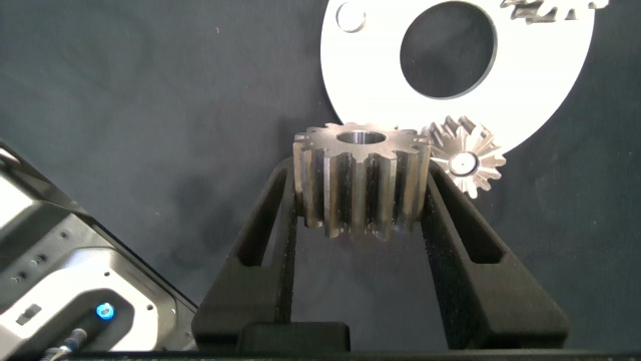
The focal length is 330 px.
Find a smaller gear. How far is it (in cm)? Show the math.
Location: (466, 149)
Edges: (439, 124), (493, 179)
Size in the image = sqrt((493 - 439)**2 + (179 - 124)**2) = 77 px
Physical size ~ 4.2 cm
Depth = focal length * physical size / size in the image = 330 * 4.2 / 77 = 18.0 cm
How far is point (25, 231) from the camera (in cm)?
33.9
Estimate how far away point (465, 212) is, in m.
0.089
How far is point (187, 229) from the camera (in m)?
0.257
